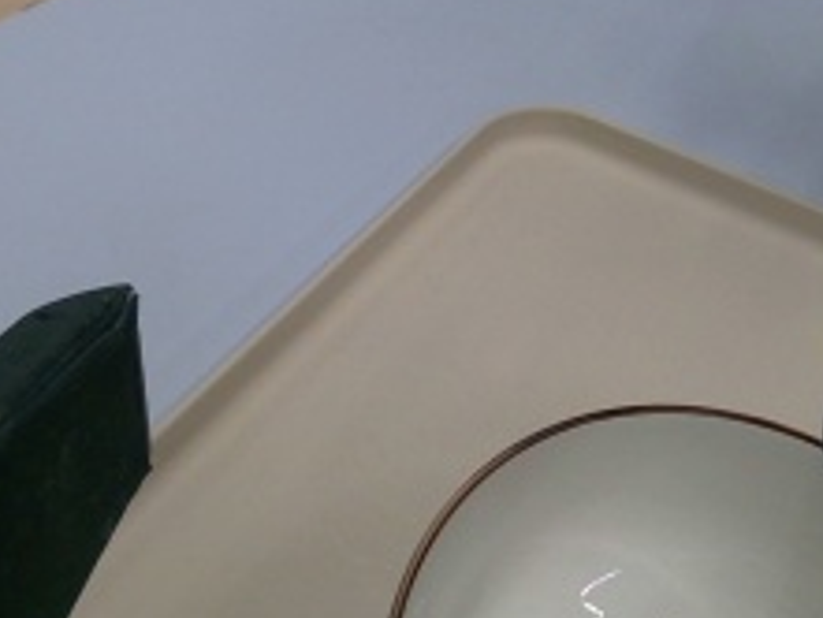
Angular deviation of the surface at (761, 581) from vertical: 23 degrees
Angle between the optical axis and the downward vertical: 41 degrees
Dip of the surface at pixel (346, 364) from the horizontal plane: 1 degree
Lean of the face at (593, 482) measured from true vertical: 25 degrees
